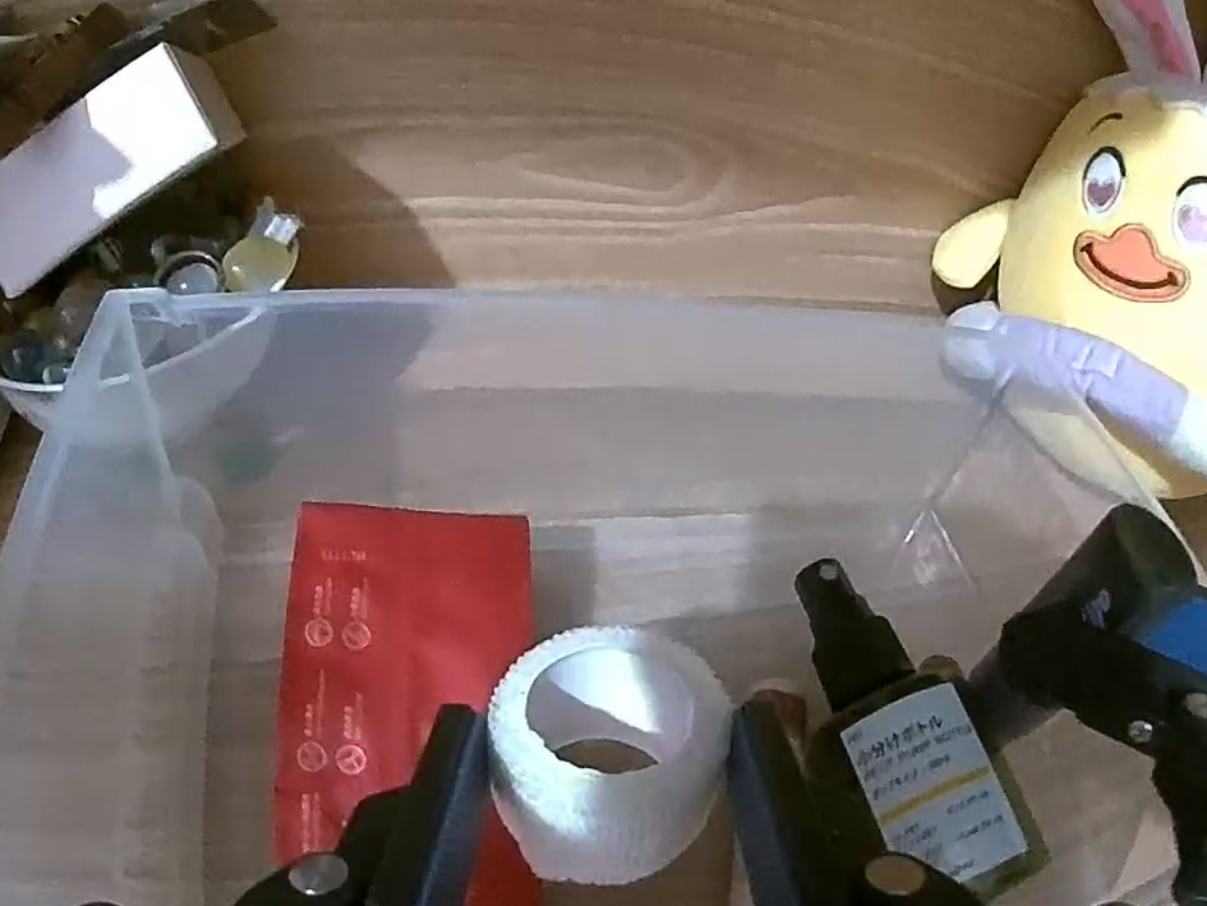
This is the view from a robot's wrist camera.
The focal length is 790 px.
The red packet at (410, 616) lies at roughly 7 in from the camera.
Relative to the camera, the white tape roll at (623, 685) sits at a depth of 5 in.
